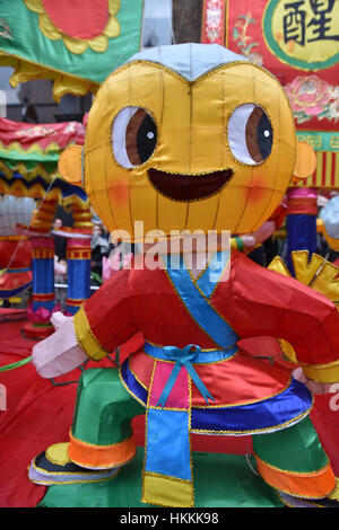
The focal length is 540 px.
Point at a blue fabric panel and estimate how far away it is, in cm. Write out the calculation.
Location: (168, 443)
Edges: (164, 409), (172, 476)
Size in pixels = sqrt((172 - 164)^2 + (476 - 409)^2) = 67 px
Real size: about 23.0 cm
Distance = focal length * real size / size in pixels = 540 * 23.0 / 67 = 185.4 cm
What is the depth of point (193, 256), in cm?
192.8
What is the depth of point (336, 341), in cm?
190.7
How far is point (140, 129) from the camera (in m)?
1.788
